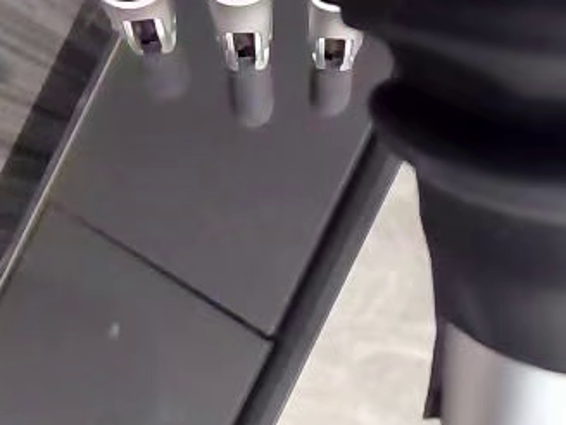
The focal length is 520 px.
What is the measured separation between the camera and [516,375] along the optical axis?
7.9cm

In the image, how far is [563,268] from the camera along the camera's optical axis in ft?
0.207

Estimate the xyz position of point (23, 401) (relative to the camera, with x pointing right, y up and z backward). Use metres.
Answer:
(-0.277, -0.202, -0.597)

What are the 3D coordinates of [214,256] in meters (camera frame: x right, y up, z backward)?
(-0.064, -0.043, -0.517)

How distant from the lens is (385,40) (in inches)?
2.52

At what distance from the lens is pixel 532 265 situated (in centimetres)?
6.5

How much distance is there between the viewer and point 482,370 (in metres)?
0.084

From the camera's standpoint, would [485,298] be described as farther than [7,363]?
No

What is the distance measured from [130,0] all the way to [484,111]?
0.098m

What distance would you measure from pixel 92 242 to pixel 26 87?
0.391 meters

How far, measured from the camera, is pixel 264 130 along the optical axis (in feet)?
1.664

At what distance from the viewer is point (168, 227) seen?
0.544 metres

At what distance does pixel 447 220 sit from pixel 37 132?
36.75 inches

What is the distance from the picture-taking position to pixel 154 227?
1.809ft

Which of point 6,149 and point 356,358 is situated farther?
point 6,149

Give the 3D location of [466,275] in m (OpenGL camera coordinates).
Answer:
(0.027, -0.009, -0.075)

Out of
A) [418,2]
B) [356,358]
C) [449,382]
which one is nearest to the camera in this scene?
[418,2]

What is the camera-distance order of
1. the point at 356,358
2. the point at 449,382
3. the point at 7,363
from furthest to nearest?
1. the point at 7,363
2. the point at 356,358
3. the point at 449,382

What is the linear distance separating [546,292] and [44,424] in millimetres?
623

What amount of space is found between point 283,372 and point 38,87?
64.2 centimetres

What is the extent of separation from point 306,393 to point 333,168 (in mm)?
199

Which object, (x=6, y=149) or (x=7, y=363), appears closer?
(x=7, y=363)

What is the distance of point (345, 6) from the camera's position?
6.5 centimetres
